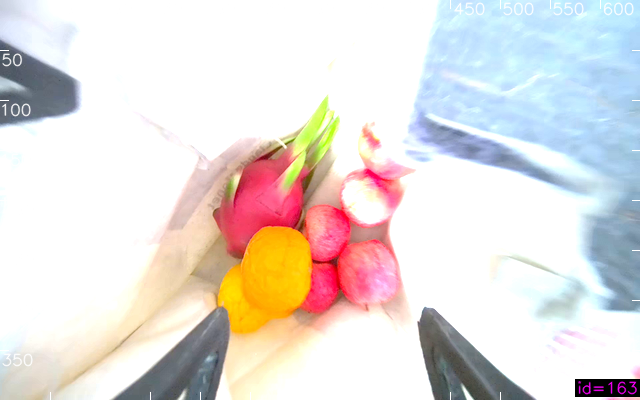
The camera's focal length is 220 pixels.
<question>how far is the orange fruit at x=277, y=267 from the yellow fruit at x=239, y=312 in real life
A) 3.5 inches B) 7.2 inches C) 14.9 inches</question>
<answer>A</answer>
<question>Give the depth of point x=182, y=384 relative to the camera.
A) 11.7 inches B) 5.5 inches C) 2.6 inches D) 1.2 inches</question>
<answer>C</answer>
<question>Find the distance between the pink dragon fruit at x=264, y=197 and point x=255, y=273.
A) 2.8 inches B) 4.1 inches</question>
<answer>A</answer>
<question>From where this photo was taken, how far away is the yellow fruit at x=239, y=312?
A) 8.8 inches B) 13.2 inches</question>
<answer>A</answer>
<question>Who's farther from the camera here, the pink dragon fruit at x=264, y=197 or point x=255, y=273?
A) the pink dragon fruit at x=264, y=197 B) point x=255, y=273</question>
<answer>A</answer>
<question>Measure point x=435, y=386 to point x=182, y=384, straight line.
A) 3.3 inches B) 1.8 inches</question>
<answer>A</answer>
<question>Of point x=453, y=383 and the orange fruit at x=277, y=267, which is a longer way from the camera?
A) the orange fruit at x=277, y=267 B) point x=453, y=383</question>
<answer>A</answer>
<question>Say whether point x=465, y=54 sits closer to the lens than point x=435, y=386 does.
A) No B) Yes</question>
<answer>A</answer>
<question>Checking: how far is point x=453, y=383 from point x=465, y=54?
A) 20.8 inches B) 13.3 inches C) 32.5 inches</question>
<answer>B</answer>
